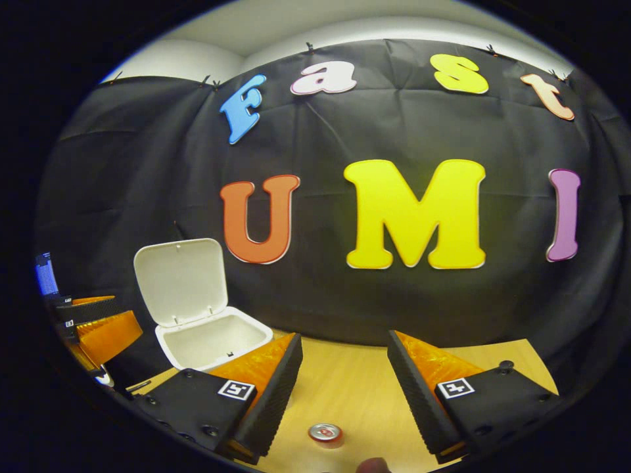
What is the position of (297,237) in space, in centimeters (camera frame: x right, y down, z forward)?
(-5.1, 0.3, 58.7)

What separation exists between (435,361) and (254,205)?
2.052 ft

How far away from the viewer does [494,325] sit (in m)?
0.406

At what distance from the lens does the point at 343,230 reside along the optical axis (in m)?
0.539

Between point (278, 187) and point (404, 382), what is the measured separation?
0.590 metres

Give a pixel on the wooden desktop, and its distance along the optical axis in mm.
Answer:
(351, 381), 448 mm

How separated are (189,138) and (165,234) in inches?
19.46

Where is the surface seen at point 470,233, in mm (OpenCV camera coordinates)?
(372, -11, 408)

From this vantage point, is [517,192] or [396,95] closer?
[517,192]

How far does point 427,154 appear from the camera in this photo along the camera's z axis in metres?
0.438

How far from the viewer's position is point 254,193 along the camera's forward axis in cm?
61.8

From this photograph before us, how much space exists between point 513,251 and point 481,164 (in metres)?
0.274

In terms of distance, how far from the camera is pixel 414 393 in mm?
64

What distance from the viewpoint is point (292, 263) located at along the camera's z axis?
599 millimetres

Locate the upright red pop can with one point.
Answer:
[325,433]

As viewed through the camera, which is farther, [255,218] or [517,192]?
[255,218]

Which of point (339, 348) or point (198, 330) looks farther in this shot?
point (339, 348)

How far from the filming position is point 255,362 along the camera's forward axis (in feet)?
0.326

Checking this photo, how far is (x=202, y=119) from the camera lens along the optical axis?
70.1 centimetres
